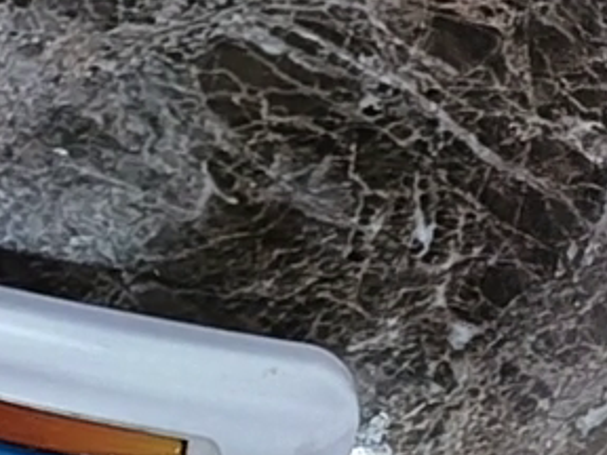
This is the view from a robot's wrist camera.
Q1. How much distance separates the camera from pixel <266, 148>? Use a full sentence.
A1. Pixel <266, 148> sits 12.2 centimeters from the camera.

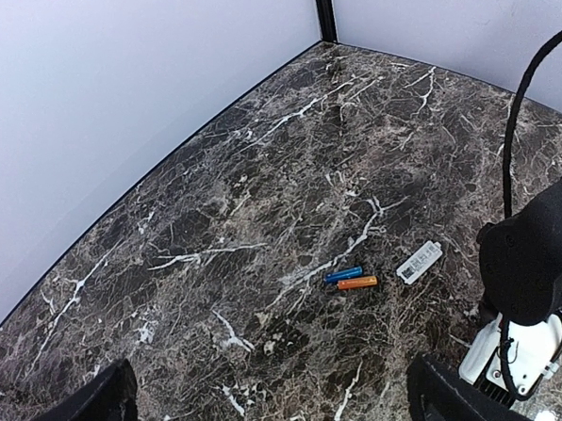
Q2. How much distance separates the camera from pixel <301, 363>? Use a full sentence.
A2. Pixel <301, 363> sits 30.8 centimeters from the camera.

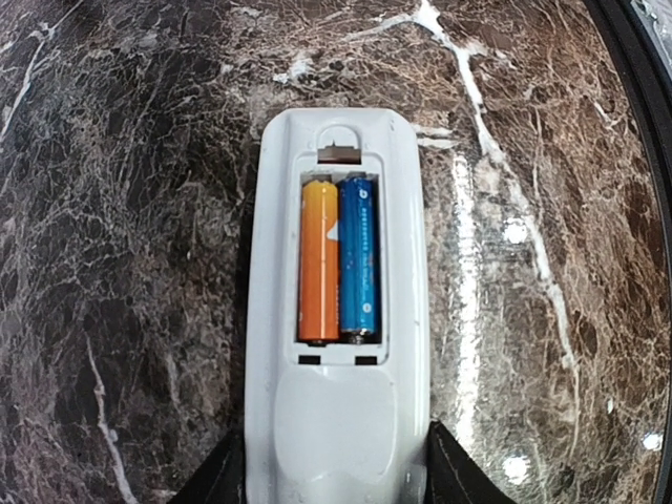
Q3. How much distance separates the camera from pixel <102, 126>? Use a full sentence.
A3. Pixel <102, 126> sits 12.8 centimeters from the camera.

